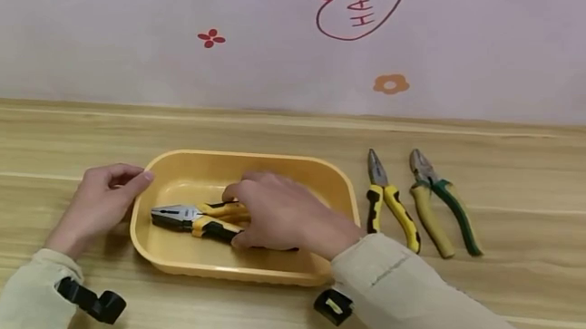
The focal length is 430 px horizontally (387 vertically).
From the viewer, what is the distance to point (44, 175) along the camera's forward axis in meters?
0.539

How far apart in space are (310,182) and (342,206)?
5.2cm

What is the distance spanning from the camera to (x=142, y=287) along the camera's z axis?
0.469 m

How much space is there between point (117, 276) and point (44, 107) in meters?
0.340

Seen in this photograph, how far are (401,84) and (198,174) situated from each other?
1.003ft

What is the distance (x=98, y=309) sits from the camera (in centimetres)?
38.4

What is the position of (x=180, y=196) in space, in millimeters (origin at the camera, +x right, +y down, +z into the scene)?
(-139, 45, 530)

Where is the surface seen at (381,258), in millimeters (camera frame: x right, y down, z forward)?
(65, 81, 371)

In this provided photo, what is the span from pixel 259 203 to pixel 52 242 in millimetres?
204

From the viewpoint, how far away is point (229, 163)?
1.810 feet

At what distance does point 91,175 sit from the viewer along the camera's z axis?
1.444 feet

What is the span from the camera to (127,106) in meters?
0.639

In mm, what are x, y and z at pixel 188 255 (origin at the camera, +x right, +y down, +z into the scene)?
(-121, 119, 501)

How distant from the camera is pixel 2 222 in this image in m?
0.490

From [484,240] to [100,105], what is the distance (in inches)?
21.85

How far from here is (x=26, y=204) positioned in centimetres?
51.3

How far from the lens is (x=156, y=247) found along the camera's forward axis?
1.638 feet
